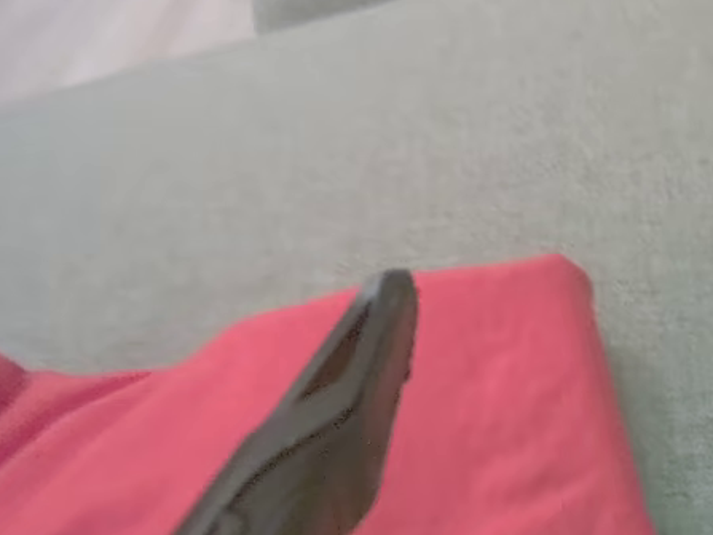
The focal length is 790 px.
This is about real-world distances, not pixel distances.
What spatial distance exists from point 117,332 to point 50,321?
0.115 feet

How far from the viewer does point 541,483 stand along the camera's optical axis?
0.15 metres

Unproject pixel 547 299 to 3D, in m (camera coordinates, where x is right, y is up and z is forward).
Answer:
(0.042, -0.007, 0.172)

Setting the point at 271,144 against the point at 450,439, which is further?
the point at 271,144

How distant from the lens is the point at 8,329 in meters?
0.32

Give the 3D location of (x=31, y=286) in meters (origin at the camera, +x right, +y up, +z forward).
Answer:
(-0.118, -0.006, 0.333)

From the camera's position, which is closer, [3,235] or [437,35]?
[437,35]

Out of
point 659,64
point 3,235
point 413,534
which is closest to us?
point 413,534

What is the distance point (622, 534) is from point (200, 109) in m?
0.29

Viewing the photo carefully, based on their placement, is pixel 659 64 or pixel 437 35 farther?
pixel 437 35

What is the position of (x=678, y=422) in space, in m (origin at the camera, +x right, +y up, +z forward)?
(0.075, -0.037, 0.176)

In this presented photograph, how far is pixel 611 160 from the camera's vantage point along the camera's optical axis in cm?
23.6

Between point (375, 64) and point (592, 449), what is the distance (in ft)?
0.75

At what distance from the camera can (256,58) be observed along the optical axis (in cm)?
39.4

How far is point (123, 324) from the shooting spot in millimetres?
290

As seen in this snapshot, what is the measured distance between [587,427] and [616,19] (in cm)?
19.2

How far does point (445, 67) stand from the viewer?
0.31 m

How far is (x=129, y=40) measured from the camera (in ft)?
4.88

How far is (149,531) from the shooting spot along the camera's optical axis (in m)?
0.18

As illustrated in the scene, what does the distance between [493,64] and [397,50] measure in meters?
0.05

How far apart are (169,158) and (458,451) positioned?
22.9 centimetres

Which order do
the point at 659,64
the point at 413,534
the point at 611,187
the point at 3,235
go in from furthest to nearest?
1. the point at 3,235
2. the point at 659,64
3. the point at 611,187
4. the point at 413,534

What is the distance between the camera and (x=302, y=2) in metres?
0.57
